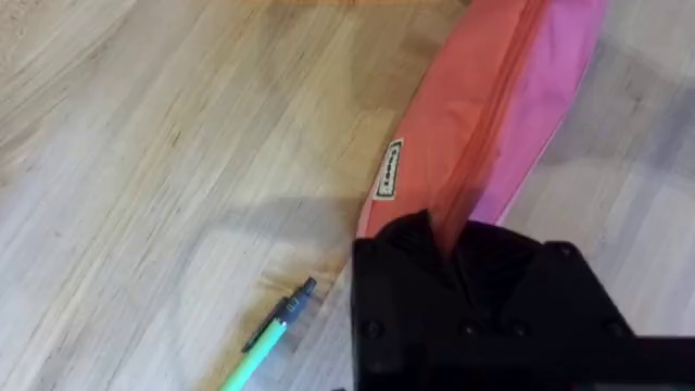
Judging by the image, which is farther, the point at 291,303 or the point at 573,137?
the point at 573,137

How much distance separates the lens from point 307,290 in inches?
10.10

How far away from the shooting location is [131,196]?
0.891 feet

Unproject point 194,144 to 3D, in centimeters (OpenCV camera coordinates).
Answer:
(-10.4, -3.8, 27.6)

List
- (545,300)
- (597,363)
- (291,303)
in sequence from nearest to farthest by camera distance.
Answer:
(597,363)
(545,300)
(291,303)

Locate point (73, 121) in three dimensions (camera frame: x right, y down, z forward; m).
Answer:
(-0.192, -0.056, 0.280)

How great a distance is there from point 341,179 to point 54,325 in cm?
21.2

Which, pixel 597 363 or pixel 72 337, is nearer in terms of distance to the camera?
pixel 597 363

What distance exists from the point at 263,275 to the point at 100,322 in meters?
0.110

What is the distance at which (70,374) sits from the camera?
255mm

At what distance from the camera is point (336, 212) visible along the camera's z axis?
0.269 metres

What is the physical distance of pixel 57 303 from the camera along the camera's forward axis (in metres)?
0.262

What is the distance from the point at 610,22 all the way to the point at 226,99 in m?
0.285

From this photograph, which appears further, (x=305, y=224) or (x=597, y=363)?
(x=305, y=224)

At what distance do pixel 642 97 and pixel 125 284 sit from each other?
1.248 feet

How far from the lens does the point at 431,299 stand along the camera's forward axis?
4.68 inches

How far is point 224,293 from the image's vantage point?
26.2 centimetres

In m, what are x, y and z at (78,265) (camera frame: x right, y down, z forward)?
(-0.178, 0.044, 0.265)

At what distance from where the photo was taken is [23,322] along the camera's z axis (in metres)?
0.260

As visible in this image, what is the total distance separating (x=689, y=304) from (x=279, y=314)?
26.9cm

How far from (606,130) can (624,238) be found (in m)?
0.075

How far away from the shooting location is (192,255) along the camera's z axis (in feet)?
0.871

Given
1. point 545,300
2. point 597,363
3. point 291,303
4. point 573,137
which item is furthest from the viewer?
point 573,137
